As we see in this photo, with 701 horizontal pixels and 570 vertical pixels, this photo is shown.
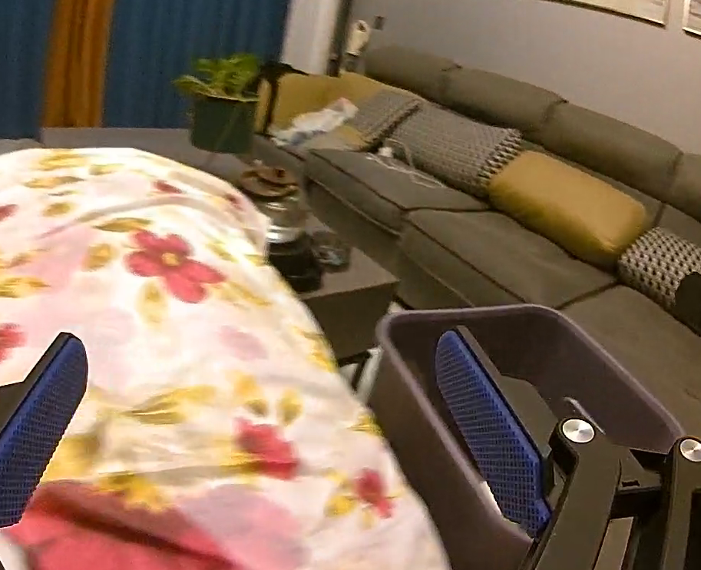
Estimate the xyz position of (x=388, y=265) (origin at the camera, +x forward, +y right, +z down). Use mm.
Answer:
(1670, 137, -68)

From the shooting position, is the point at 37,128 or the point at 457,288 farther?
the point at 37,128

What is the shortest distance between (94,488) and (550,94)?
2269 mm

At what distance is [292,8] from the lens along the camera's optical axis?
278.8 cm

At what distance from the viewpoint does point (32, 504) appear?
12.4 centimetres

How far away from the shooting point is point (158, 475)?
15.5 centimetres

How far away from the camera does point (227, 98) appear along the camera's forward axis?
1049mm

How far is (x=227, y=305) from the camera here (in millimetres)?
275

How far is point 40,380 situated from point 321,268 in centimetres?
85.5

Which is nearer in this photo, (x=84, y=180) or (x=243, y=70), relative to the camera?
(x=84, y=180)

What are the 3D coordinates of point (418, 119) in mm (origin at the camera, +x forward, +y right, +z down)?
(2127, 345, -774)

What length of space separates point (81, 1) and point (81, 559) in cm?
299.2

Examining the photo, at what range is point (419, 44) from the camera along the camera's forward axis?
102.18 inches

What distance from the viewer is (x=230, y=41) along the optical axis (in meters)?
2.754

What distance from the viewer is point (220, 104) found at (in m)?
1.057

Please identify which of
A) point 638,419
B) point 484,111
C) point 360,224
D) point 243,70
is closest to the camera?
point 638,419

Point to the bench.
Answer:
(146, 214)

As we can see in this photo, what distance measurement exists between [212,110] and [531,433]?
1.150 metres
